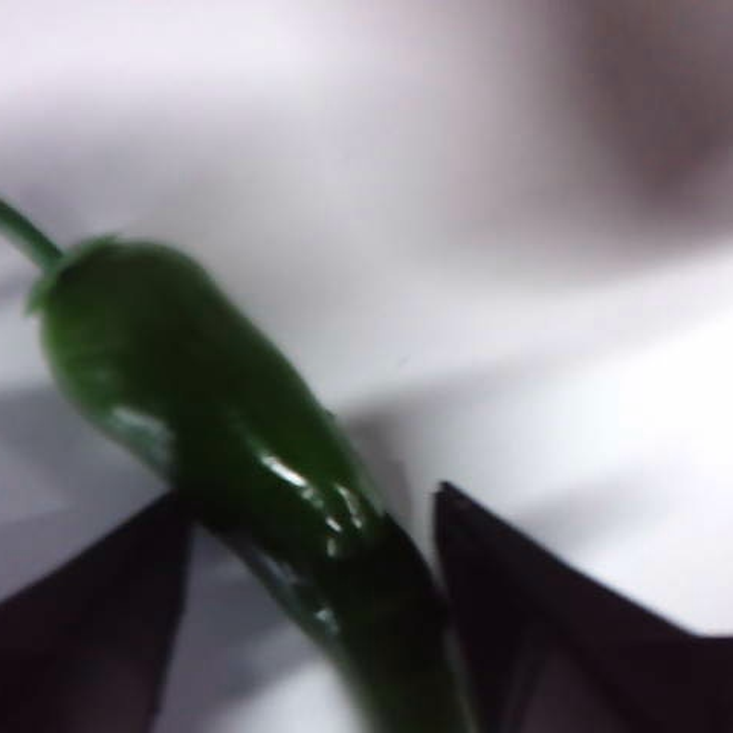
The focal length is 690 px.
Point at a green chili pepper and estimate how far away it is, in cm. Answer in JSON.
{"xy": [226, 428], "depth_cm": 10.6}
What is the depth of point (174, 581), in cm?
11.7
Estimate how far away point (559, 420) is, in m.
0.146
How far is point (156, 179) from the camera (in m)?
0.133
